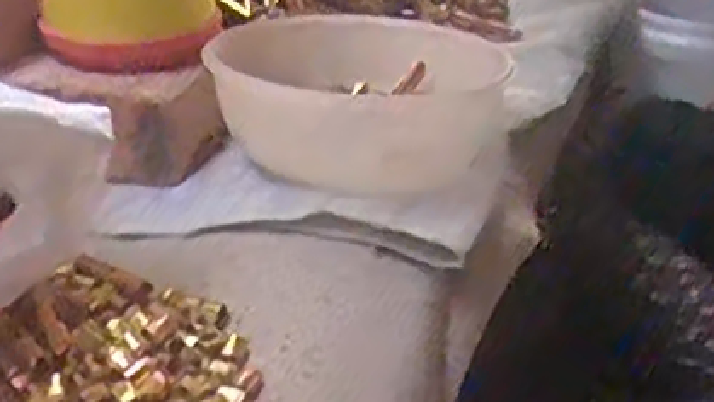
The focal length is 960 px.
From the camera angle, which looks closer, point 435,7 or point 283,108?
point 283,108

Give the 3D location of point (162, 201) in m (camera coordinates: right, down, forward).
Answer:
(-0.096, 0.000, 0.489)

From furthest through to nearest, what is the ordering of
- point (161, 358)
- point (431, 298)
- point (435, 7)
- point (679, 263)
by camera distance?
point (679, 263)
point (435, 7)
point (431, 298)
point (161, 358)

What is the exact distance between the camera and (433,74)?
1.755 ft

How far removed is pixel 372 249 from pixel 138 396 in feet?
0.406

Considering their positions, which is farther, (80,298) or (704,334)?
(704,334)

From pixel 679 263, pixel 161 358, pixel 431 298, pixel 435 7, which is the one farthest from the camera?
pixel 679 263

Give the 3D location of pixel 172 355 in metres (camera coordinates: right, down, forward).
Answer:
(-0.073, 0.061, 0.392)

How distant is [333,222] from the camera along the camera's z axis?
443 mm

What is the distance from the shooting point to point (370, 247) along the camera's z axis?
0.441 metres

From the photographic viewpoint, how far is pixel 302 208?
45.5 cm

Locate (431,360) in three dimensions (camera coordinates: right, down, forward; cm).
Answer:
(3.3, 7.0, 42.2)

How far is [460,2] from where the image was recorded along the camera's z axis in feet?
2.355

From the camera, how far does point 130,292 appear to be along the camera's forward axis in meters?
0.427

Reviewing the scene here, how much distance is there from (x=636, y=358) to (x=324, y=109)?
0.488 metres

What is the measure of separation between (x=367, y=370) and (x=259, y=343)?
47mm

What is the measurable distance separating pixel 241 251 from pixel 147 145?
0.084 metres

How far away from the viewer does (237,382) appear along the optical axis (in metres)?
0.383

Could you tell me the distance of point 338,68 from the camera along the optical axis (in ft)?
1.820

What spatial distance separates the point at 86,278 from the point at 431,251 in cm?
15.3

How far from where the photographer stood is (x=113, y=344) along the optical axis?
1.288ft

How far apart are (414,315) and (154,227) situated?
139 mm

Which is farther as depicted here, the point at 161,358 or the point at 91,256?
the point at 91,256
